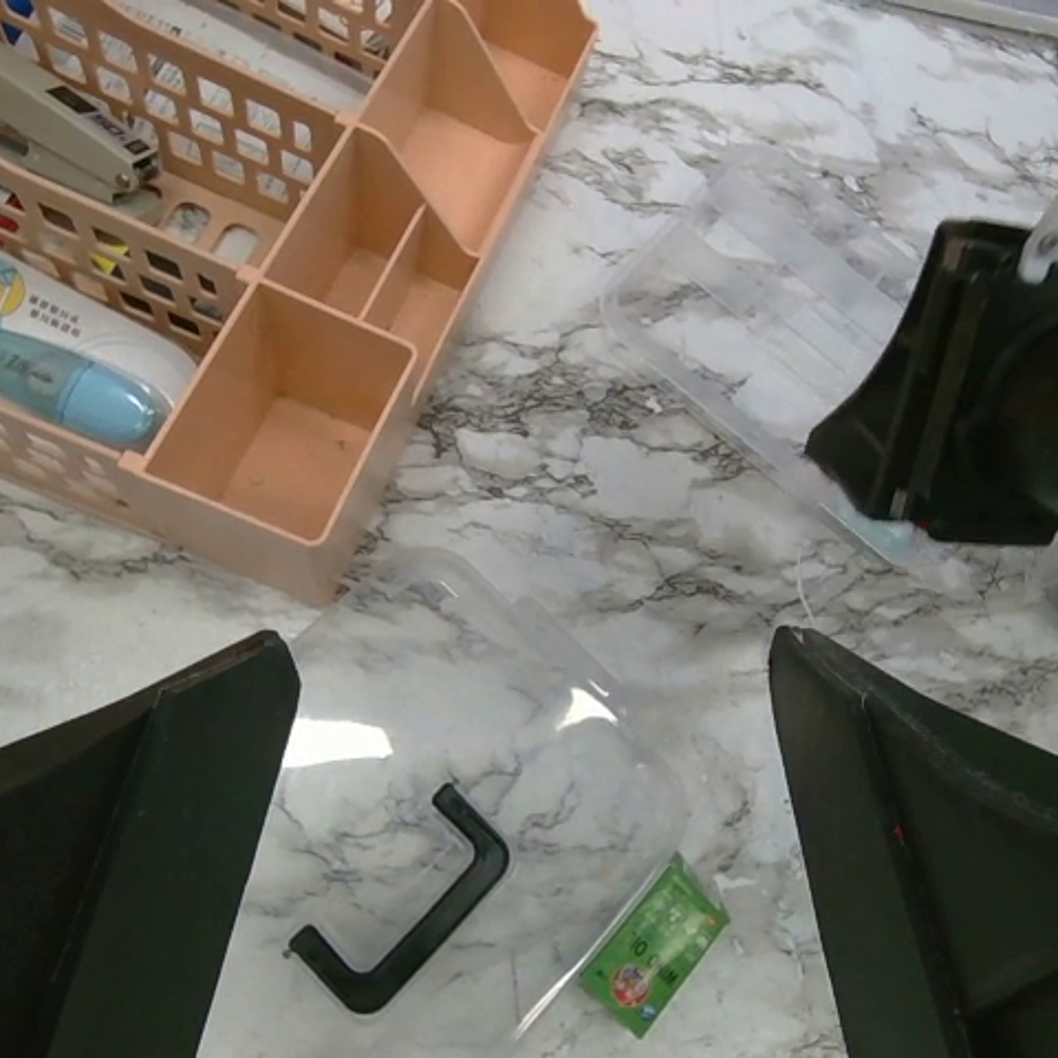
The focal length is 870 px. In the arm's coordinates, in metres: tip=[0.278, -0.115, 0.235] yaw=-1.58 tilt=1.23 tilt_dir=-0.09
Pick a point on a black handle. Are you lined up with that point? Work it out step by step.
Black handle: at (366, 992)
Spot straight below the gripper: (427, 765)
Gap right in the picture ~ -0.019 m
Gap up in the picture ~ -0.081 m
Picture right, in the arm's axes = (cos(yaw), sin(yaw)) = (cos(-1.58), sin(-1.58)) = (-0.009, -1.000)
Picture up, in the arm's axes = (-sin(yaw), cos(yaw)) = (1.000, -0.009)
Move = gap right * picture right + gap up * picture up = -0.019 * (-0.009, -1.000) + (-0.081) * (1.000, -0.009) = (-0.081, 0.020) m
Target = tip + move = (0.278, -0.115) + (-0.081, 0.020) = (0.197, -0.095) m
Distance to move = sqrt((-0.081)**2 + 0.020**2) = 0.083 m
Lined up (within 0.02 m)? 0.083 >= 0.02, so no
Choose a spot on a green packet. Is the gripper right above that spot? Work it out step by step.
Green packet: at (635, 975)
Spot straight below the gripper: (427, 765)
Gap right in the picture ~ 0.081 m
Gap up in the picture ~ -0.079 m
Picture right, in the arm's axes = (cos(yaw), sin(yaw)) = (cos(-1.58), sin(-1.58)) = (-0.009, -1.000)
Picture up, in the arm's axes = (-sin(yaw), cos(yaw)) = (1.000, -0.009)
Move = gap right * picture right + gap up * picture up = 0.081 * (-0.009, -1.000) + (-0.079) * (1.000, -0.009) = (-0.080, -0.080) m
Target = tip + move = (0.278, -0.115) + (-0.080, -0.080) = (0.198, -0.195) m
Distance to move = sqrt((-0.080)**2 + (-0.080)**2) = 0.113 m
Lined up (within 0.02 m)? 0.113 >= 0.02, so no
